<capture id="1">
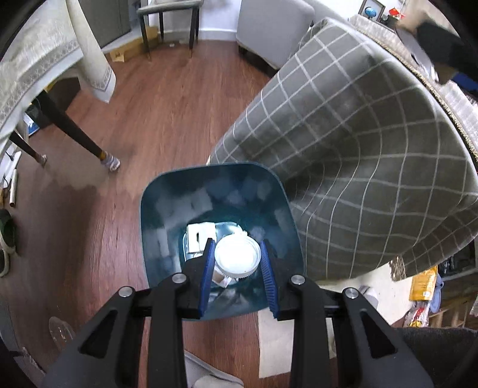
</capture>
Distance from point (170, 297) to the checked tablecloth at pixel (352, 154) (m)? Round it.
0.25 meters or so.
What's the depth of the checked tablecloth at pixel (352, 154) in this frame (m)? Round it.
Looks like 0.21 meters.
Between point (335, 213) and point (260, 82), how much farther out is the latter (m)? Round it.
Looks like 0.67 meters.
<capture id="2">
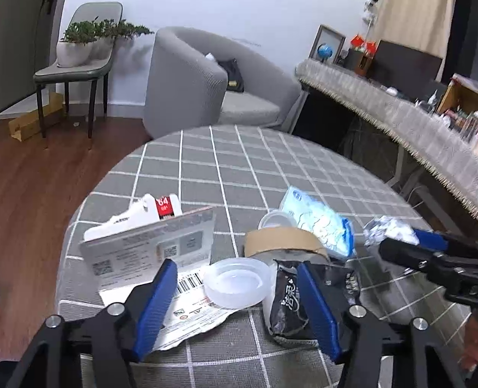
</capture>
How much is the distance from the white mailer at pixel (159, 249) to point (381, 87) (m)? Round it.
Close to 1.34 meters.
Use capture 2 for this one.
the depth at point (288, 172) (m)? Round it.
About 0.29 meters.
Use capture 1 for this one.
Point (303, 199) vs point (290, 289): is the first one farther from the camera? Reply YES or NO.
YES.
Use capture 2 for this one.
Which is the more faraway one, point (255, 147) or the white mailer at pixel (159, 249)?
I think point (255, 147).
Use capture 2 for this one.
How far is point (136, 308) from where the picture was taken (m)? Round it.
That's 0.07 meters.
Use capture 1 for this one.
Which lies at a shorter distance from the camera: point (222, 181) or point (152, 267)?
Should be point (152, 267).
